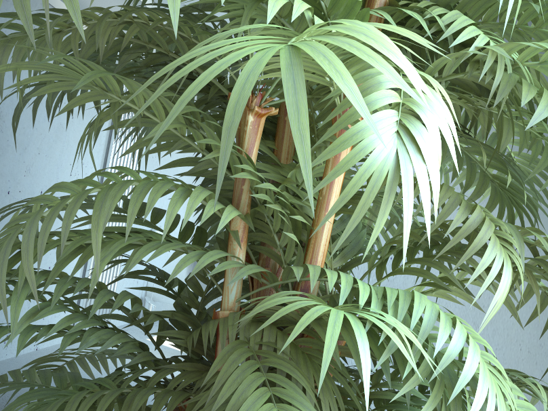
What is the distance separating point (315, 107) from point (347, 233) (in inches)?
14.6

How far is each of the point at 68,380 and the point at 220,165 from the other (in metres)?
0.98

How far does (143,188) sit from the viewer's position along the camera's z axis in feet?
2.06

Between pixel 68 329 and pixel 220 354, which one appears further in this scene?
pixel 68 329

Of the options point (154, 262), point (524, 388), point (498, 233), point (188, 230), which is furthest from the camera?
point (154, 262)

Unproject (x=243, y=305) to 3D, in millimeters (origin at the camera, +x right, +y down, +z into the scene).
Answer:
(-45, 152, 916)

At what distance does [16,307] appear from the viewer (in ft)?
2.11

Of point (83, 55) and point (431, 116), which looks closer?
point (431, 116)

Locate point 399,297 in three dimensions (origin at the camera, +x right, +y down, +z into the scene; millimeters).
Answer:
(122, 90, 584)

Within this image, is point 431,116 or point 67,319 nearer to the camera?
point 431,116

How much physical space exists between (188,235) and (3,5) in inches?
65.9

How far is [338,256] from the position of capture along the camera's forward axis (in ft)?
2.53

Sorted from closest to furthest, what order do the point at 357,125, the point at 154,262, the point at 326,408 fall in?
the point at 357,125 < the point at 326,408 < the point at 154,262

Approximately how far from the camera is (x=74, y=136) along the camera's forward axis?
1.99 meters

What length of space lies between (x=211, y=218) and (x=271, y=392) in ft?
1.40

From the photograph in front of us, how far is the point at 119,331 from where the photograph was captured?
0.77 meters

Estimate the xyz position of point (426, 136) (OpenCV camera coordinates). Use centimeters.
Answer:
(11, -5, 43)

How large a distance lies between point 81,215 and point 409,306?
152 centimetres

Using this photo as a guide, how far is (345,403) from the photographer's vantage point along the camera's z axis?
638 millimetres

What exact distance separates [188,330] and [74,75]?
1.19ft

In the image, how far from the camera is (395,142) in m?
0.42

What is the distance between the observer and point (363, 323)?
24.8 inches

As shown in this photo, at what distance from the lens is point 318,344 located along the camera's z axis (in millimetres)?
657
